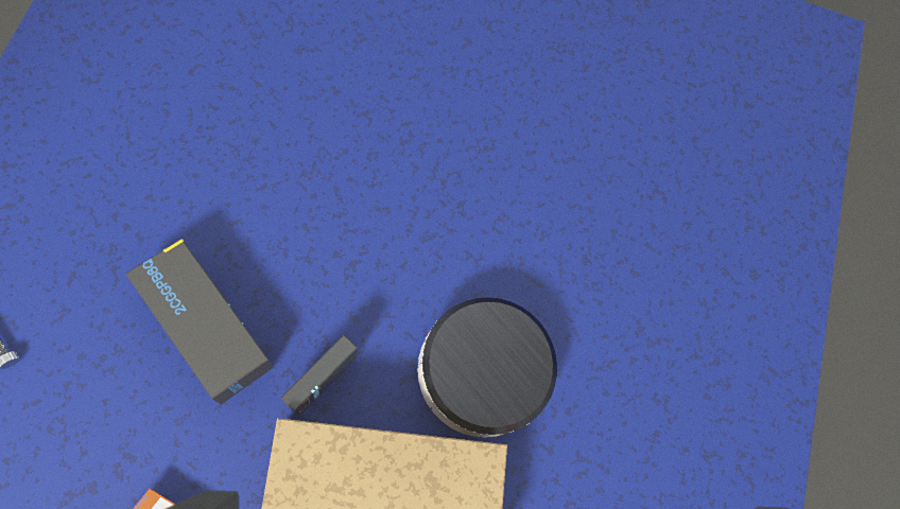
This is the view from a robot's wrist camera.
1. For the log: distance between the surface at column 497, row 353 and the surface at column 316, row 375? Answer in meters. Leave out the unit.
0.11
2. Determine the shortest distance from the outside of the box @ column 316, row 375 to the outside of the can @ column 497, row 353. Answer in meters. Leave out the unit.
0.04
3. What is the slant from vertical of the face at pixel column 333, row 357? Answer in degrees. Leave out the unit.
90
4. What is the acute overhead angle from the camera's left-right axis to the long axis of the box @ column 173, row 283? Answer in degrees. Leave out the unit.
52
